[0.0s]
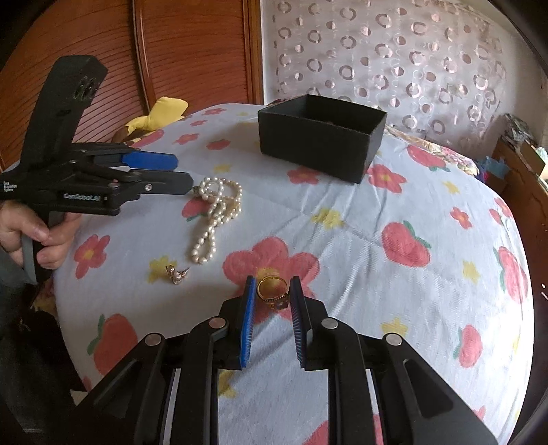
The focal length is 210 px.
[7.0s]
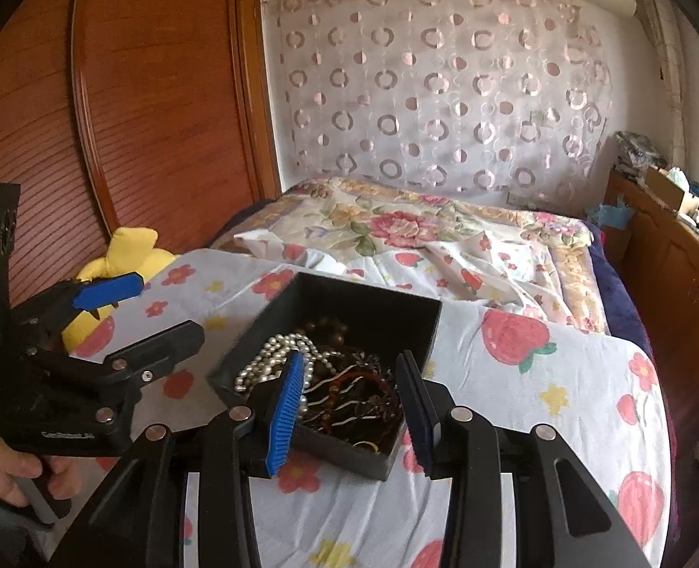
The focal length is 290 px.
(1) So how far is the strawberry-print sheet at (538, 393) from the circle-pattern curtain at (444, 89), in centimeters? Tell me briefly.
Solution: About 185.7 centimetres apart.
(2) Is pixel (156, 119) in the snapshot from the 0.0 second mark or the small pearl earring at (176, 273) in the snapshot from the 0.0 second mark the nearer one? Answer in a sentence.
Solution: The small pearl earring at (176, 273) in the snapshot from the 0.0 second mark is closer to the camera.
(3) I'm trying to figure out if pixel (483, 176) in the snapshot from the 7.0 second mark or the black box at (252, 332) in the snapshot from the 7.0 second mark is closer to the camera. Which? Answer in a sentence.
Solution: The nearer one is the black box at (252, 332) in the snapshot from the 7.0 second mark.
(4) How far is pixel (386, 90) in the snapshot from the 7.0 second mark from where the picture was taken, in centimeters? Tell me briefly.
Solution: Approximately 156.7 centimetres.
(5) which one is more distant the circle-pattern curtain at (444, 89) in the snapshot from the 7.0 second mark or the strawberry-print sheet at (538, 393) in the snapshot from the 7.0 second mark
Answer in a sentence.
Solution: The circle-pattern curtain, it's more distant.
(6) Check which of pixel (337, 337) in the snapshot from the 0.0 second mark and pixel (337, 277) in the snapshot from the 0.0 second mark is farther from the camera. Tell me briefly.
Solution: pixel (337, 277) in the snapshot from the 0.0 second mark
